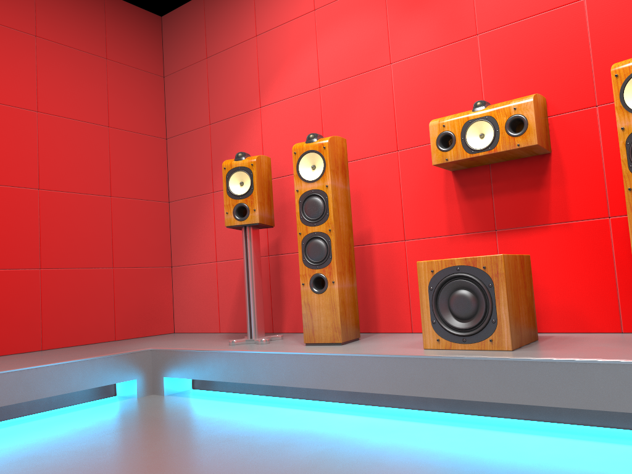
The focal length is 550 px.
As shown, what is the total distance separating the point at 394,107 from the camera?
10.0 ft

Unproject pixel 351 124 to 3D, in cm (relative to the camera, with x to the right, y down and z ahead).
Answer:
(21, -66, 322)

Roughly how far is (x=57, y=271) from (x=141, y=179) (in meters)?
0.93

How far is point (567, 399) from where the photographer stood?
5.70 feet

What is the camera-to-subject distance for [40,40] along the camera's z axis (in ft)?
11.6

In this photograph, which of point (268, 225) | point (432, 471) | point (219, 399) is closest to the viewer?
point (432, 471)

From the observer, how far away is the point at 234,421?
7.42ft

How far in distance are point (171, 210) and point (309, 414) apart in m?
2.38

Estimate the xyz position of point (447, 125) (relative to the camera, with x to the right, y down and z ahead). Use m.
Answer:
(0.63, -0.53, 2.61)

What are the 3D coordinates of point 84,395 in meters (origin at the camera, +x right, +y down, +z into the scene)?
(-1.23, 0.84, 2.91)

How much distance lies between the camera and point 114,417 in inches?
98.1

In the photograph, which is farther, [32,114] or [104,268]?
[104,268]

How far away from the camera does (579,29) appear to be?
2.49 meters

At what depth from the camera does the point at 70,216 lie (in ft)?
11.7

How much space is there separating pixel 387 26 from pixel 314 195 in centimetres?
115

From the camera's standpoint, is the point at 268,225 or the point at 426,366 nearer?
the point at 426,366

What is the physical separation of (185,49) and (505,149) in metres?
2.73

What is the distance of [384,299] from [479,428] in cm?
119

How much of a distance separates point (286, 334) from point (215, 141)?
1497 mm

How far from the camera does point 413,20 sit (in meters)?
3.00

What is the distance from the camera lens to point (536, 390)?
70.7 inches

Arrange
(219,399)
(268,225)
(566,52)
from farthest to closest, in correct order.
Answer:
(268,225)
(219,399)
(566,52)

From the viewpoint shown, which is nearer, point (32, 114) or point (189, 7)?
point (32, 114)
